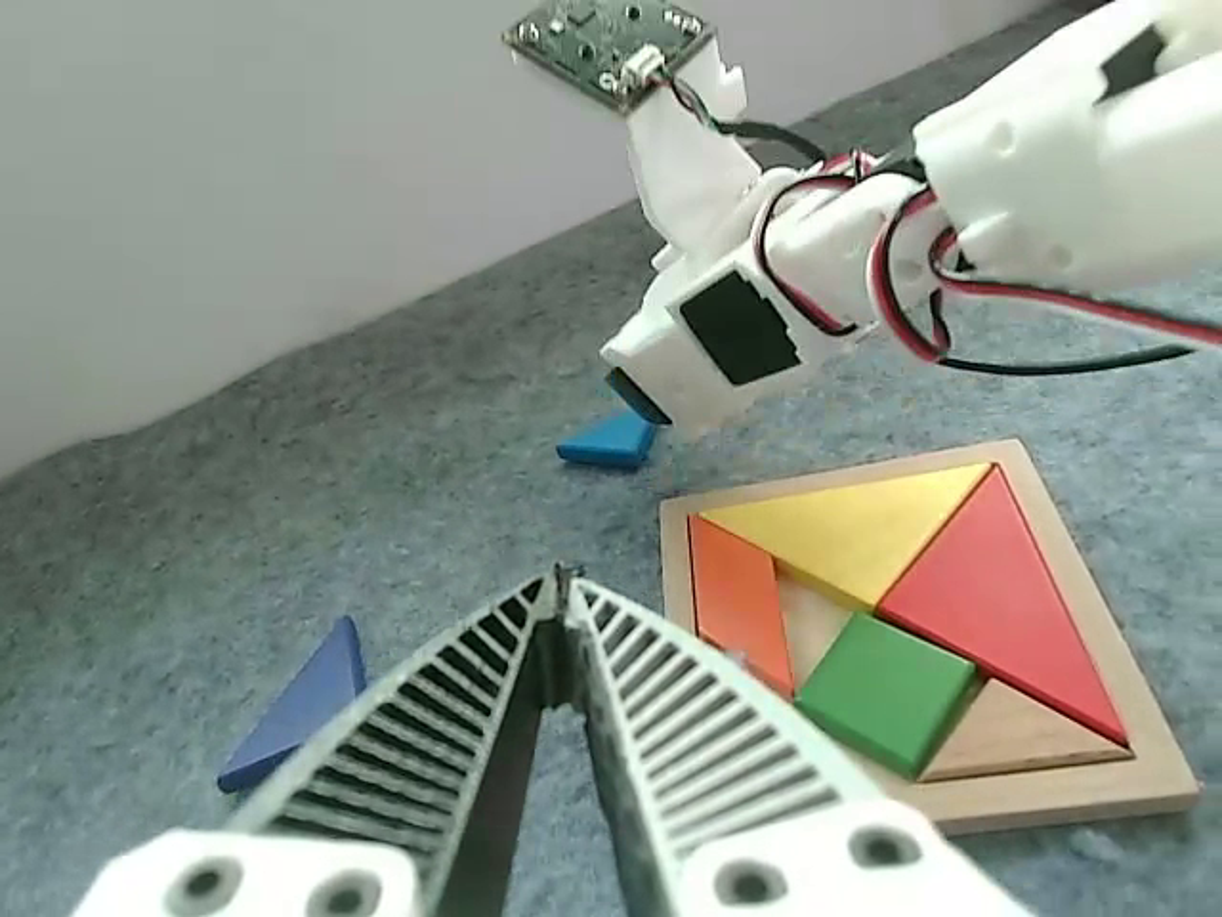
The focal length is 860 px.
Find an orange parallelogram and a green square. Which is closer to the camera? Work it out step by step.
Orange parallelogram: pixel (736, 602), depth ≈ 26.3 cm
Green square: pixel (883, 694), depth ≈ 22.9 cm
Compare the depths: 22.9 < 26.3
Answer: green square
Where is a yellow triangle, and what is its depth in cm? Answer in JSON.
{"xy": [860, 533], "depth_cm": 26.9}
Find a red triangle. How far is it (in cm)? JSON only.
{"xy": [993, 602], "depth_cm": 24.0}
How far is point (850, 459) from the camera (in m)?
0.306
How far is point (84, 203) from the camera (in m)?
0.393
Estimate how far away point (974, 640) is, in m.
0.233
